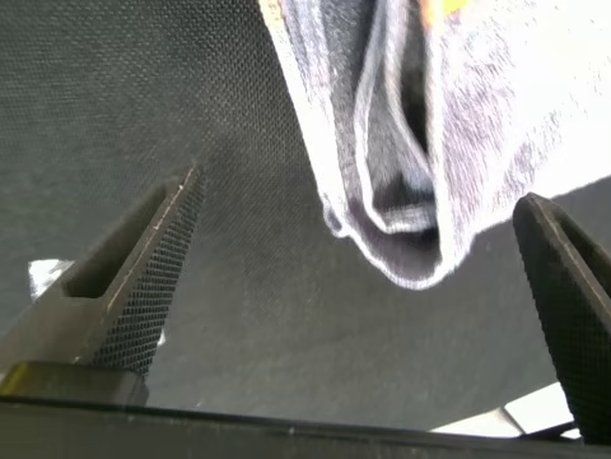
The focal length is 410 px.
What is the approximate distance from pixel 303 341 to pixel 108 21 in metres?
0.16

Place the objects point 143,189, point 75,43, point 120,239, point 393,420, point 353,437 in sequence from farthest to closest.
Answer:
point 393,420 → point 143,189 → point 75,43 → point 120,239 → point 353,437

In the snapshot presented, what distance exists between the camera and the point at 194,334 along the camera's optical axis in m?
0.18

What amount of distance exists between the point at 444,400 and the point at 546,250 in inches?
8.57

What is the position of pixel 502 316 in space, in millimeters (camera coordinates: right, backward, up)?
(125, -257, -55)

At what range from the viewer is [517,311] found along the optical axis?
0.26 metres

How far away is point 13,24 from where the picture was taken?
117 millimetres

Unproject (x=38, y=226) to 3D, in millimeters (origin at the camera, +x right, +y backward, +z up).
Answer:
(-92, -144, 1)

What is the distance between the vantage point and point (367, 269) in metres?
0.20

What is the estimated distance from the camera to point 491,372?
0.28 meters

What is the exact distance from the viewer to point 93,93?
130 mm

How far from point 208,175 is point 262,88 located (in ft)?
0.12

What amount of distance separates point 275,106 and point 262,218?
0.147 ft

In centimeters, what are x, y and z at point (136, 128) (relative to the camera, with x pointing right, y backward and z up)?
(-5.6, -13.7, 3.4)

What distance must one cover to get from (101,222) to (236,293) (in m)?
0.06

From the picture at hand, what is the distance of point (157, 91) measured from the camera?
0.13 metres

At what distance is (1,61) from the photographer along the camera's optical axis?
12.0 cm

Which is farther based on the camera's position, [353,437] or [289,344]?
[289,344]

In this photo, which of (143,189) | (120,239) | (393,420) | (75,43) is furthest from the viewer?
(393,420)

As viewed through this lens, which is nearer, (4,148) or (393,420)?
(4,148)

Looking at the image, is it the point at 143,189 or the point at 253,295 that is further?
the point at 253,295

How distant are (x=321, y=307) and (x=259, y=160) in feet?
0.27

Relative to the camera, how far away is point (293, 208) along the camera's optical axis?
0.17m
